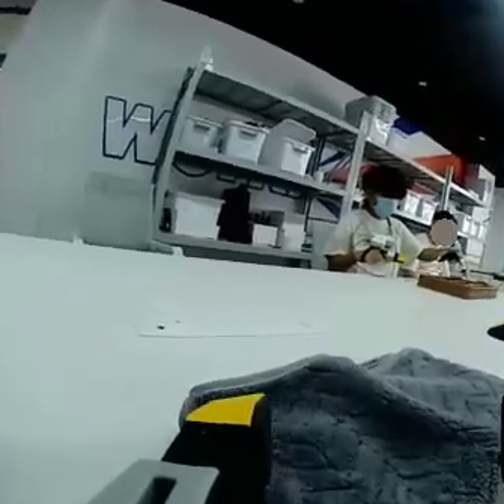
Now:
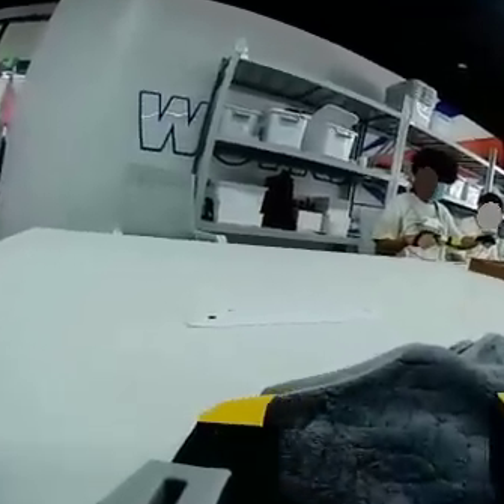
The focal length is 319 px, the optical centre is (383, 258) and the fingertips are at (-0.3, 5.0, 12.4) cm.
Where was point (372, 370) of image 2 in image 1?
[282, 375]
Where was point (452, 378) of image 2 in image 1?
[353, 385]
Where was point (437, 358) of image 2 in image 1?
[340, 367]
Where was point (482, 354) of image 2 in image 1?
[396, 367]
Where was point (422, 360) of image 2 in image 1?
[326, 368]
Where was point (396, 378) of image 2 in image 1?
[303, 382]
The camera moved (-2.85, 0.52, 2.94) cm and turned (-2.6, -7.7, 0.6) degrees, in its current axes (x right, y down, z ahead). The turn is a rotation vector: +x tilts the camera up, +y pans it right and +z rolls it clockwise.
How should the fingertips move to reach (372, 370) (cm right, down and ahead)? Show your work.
Match in image 1: (282, 375)
Lens distortion: too large to triangulate
Depth: about 15.8 cm
Right of the camera: about -0.6 cm
Down from the camera: about 5.8 cm
Offset = (right, down, depth) - fingertips = (-0.6, 5.8, 15.8) - (-0.3, 5.0, 12.4) = (-0.3, 0.8, 3.4) cm
Between the fingers? no
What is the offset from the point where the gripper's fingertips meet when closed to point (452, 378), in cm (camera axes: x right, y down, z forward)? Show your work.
Match in image 1: (353, 385)
Lens distortion: too large to triangulate
Depth: about 15.9 cm
Right of the camera: about 3.7 cm
Down from the camera: about 6.4 cm
Offset = (right, down, depth) - fingertips = (3.7, 6.4, 15.9) - (-0.3, 5.0, 12.4) = (4.0, 1.4, 3.5) cm
Between the fingers? no
